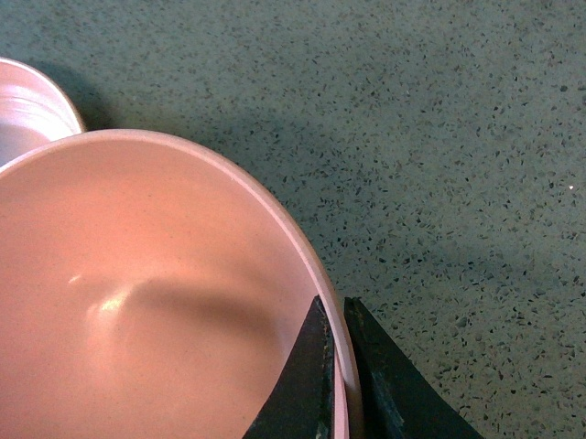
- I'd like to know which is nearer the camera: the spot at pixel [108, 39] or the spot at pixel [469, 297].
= spot at pixel [469, 297]
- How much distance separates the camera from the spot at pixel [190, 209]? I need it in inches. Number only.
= 4.7
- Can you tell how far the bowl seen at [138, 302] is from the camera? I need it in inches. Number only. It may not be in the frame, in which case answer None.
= 5.5
